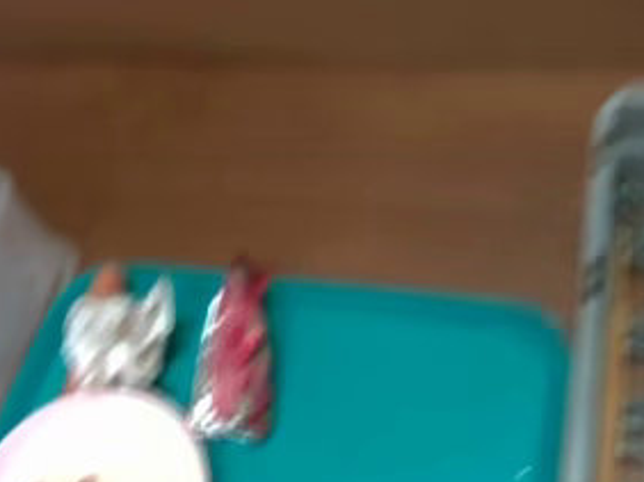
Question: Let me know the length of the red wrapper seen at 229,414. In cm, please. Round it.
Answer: 12

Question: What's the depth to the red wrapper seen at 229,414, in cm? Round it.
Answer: 50

